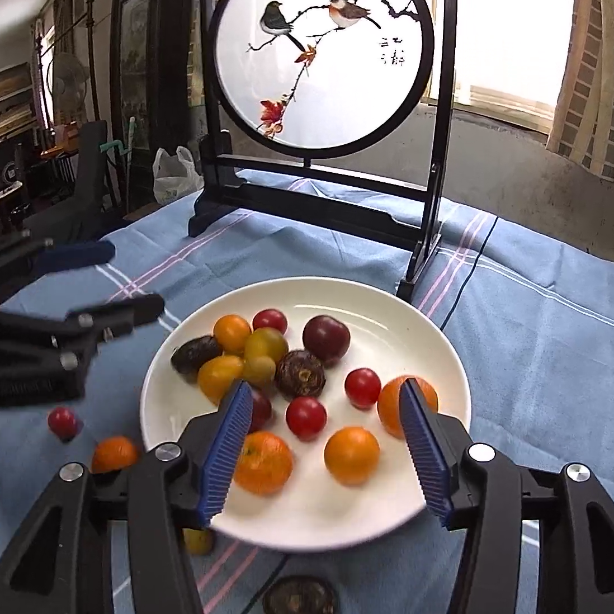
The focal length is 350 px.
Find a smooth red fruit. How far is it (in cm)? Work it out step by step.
Pixel: (307, 416)
Endpoints: (291, 431), (320, 402)
Size in pixels = sqrt((320 - 291)**2 + (431 - 402)**2) = 41 px
True size ~ 2.9 cm
Depth = focal length * true size / size in pixels = 350 * 2.9 / 41 = 24.8 cm
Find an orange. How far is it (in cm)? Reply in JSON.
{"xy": [263, 470], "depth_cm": 19.3}
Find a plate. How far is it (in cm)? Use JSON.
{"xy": [316, 515], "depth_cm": 19.4}
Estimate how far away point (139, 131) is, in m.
1.377
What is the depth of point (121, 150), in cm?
144.1
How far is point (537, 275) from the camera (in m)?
0.421
